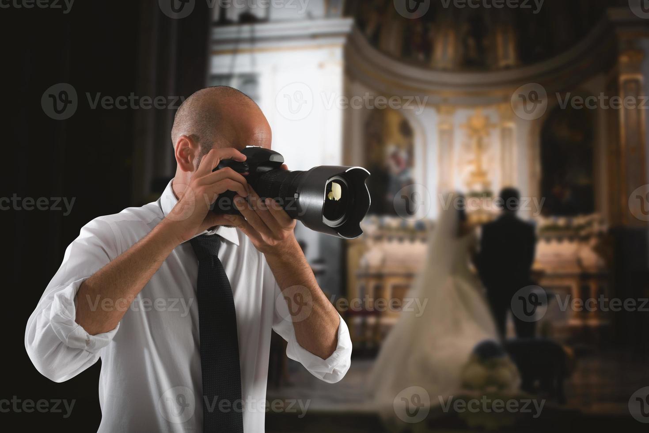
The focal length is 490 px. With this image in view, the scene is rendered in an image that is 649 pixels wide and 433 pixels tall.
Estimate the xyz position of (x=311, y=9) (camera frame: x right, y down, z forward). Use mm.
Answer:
(-109, -1763, 4145)

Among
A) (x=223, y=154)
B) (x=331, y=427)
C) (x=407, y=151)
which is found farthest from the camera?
(x=407, y=151)

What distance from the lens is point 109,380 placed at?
3.50 feet

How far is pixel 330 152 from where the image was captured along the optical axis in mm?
4047

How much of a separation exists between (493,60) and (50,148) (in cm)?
359

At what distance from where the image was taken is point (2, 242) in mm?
2760

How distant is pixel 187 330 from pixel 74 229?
255 cm

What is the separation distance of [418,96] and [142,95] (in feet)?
7.60

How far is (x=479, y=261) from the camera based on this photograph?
3.91 meters

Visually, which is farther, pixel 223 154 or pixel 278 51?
pixel 278 51

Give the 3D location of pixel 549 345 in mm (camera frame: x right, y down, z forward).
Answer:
(1755, 1005, 3799)

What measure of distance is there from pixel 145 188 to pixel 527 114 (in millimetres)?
3198

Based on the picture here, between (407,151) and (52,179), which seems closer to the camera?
(52,179)

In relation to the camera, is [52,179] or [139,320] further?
[52,179]

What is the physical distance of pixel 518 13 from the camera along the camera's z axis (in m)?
4.23

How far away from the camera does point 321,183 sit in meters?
0.88

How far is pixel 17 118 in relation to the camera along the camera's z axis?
2.82 m

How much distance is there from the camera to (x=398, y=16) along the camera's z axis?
14.5ft

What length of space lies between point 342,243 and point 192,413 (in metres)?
2.97

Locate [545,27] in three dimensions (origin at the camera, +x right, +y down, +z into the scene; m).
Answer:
(1.90, -1.63, 4.18)

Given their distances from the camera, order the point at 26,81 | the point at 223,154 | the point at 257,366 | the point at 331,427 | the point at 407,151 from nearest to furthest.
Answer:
the point at 223,154
the point at 257,366
the point at 26,81
the point at 331,427
the point at 407,151

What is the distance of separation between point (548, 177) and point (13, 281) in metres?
3.92

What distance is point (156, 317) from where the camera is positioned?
1.09 metres
